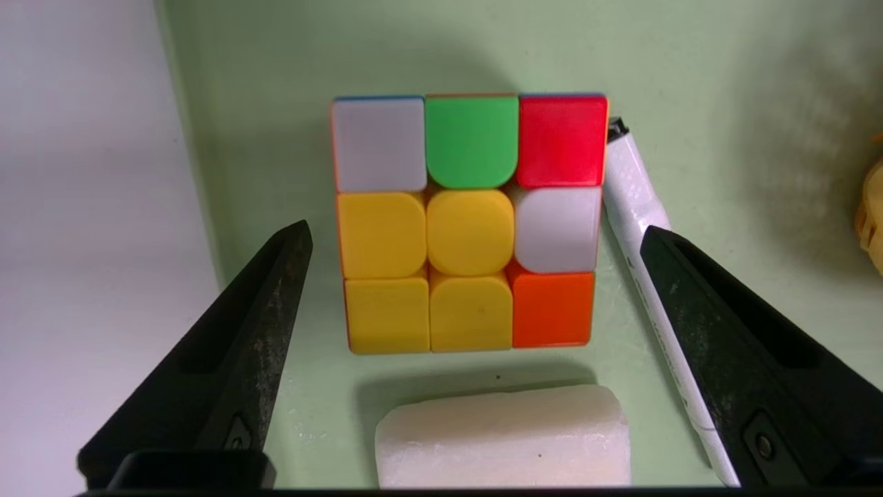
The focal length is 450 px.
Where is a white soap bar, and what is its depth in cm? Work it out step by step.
Location: (538, 437)
Opposite edges: (375, 437), (628, 435)
Apparent size = sqrt((628 - 375)**2 + (437 - 435)**2) = 253 px
True size ~ 8.4 cm
Depth = focal length * true size / apparent size = 450 * 8.4 / 253 = 14.9 cm
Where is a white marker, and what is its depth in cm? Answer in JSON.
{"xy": [632, 204], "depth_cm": 13.8}
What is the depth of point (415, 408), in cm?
15.7
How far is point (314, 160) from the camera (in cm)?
14.2
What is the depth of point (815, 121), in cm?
14.7
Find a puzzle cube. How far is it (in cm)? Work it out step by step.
Location: (501, 294)
Opposite edges: (338, 226), (599, 219)
Apparent size = sqrt((599 - 338)**2 + (226 - 219)**2) = 261 px
True size ~ 5.5 cm
Depth = focal length * true size / apparent size = 450 * 5.5 / 261 = 9.5 cm
